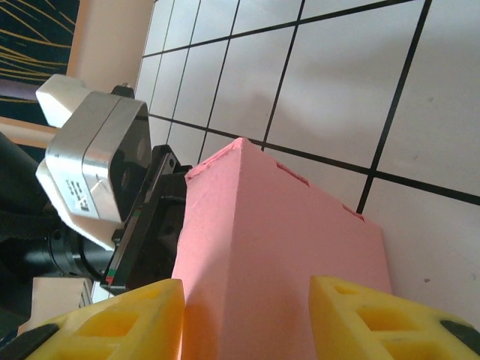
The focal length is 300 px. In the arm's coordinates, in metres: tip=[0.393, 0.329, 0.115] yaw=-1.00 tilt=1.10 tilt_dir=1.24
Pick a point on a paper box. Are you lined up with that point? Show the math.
Paper box: at (277, 232)
Where the gripper would land if lowered vertically: (246, 292)
Error right in the picture ~ 0.003 m
Error up in the picture ~ 0.019 m
Picture right, in the arm's axes = (cos(yaw), sin(yaw)) = (cos(-1.00), sin(-1.00)) = (0.540, -0.841)
Picture up, in the arm's axes = (-sin(yaw), cos(yaw)) = (0.841, 0.540)
Move = error right * picture right + error up * picture up = 0.003 * (0.540, -0.841) + 0.019 * (0.841, 0.540) = (0.018, 0.008) m
New position = tip + move = (0.393, 0.329) + (0.018, 0.008) = (0.411, 0.337) m
Distance to move = sqrt(0.018**2 + 0.008**2) = 0.01970 m
Lined up (within 0.02 m)? 0.01970 < 0.02, so yes
